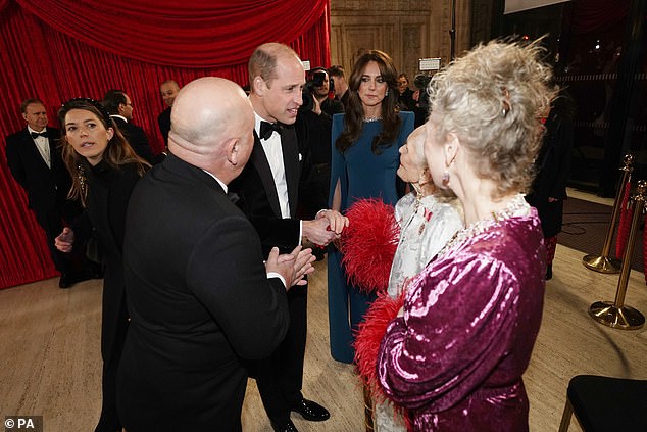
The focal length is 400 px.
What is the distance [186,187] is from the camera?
117 cm

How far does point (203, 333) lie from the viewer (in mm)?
1293

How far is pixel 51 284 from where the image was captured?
4.64 m

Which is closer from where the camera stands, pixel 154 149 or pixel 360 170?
pixel 360 170

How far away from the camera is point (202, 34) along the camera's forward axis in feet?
16.7

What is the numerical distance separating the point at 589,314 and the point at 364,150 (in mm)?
2482

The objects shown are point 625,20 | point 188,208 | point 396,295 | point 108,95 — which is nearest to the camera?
point 188,208

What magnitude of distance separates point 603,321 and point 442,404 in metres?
2.94

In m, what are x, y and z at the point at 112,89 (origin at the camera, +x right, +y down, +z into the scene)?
(-2.49, -1.50, 4.72)

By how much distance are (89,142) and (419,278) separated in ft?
6.32

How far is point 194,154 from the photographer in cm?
121

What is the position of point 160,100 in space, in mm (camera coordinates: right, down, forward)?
(-2069, -1466, 5066)

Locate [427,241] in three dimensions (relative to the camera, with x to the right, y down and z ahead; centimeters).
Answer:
(40, 10, 155)

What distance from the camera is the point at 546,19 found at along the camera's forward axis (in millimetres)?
7406

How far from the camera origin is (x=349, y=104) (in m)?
2.73

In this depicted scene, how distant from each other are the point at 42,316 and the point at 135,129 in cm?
207

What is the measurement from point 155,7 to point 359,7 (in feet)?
13.7

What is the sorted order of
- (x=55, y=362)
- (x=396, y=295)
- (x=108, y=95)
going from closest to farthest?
(x=396, y=295), (x=55, y=362), (x=108, y=95)

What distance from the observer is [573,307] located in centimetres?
350

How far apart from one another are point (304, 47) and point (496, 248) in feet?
18.2

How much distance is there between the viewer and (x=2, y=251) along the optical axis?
4488 millimetres

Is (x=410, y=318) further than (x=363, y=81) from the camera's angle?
No
